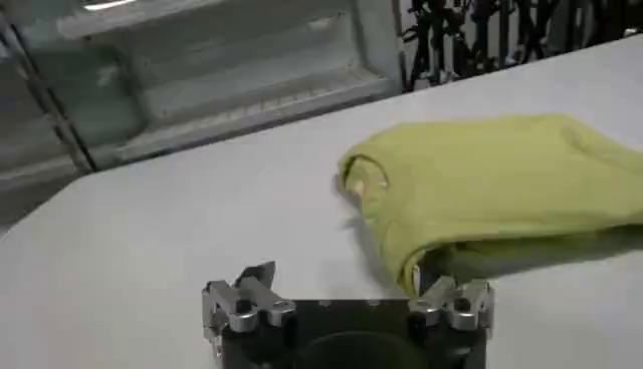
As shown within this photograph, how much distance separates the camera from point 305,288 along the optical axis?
242 millimetres

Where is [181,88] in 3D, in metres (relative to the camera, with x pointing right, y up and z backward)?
(-0.572, 0.406, -1.337)

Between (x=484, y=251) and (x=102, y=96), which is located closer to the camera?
(x=484, y=251)

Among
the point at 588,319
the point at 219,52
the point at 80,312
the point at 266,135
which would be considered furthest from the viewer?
the point at 219,52

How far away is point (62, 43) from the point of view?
954 mm

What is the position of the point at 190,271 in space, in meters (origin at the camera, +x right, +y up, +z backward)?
(-0.116, -0.073, -0.290)

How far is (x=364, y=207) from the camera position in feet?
0.98

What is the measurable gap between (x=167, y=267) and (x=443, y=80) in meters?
1.12

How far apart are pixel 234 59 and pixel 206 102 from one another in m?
0.21

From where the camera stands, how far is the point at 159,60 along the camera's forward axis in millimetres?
1285

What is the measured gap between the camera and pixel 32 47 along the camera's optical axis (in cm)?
84.2

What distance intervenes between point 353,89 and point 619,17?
0.98 meters

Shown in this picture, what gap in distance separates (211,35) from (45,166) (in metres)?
0.73

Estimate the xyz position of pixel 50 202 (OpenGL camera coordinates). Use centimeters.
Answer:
(-44.8, -2.2, -54.1)

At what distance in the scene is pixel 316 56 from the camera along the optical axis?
4.454ft

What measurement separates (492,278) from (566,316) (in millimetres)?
43

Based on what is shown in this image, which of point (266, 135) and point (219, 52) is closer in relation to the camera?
point (266, 135)

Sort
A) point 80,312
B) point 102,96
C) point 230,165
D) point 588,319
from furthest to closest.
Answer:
point 102,96 → point 230,165 → point 80,312 → point 588,319

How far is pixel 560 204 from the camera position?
0.24 meters

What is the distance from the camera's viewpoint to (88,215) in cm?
45.6

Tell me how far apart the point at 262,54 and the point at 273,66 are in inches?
2.44

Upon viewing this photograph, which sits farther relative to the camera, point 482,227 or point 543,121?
point 543,121

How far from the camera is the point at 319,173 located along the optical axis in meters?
0.41
